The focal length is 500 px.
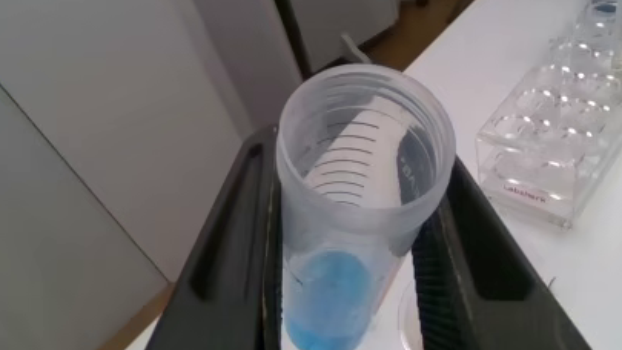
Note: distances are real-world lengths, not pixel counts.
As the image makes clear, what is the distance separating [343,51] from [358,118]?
178.4 cm

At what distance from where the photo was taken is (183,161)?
110.4 centimetres

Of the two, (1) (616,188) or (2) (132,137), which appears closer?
(1) (616,188)

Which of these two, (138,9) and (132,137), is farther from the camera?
(132,137)

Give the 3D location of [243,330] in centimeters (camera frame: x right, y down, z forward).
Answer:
(-1.0, 2.3, 7.3)

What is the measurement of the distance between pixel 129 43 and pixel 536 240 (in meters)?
0.76

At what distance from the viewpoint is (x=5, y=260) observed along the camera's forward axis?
105.8 cm

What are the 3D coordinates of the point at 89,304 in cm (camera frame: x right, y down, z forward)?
(-56.2, 32.9, 124.6)

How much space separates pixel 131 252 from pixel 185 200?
0.759 ft

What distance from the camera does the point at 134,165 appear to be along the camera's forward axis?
3.620 feet

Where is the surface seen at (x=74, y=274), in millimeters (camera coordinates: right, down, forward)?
(-574, 240, 1186)

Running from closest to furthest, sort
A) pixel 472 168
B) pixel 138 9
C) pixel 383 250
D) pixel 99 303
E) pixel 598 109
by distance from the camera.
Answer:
pixel 383 250
pixel 598 109
pixel 472 168
pixel 138 9
pixel 99 303

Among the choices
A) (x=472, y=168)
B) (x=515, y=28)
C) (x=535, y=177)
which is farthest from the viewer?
(x=515, y=28)

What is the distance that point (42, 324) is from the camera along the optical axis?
3.849 ft

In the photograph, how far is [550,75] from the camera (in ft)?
1.46

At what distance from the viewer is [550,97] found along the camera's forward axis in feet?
1.41

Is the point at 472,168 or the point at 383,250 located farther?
the point at 472,168

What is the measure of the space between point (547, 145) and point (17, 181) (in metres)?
1.02

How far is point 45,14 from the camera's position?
2.767 feet

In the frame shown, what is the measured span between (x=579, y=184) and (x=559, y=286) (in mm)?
81

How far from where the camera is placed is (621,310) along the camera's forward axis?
35.7 cm

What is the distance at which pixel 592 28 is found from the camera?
46.8cm

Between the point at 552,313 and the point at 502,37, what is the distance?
0.59 m
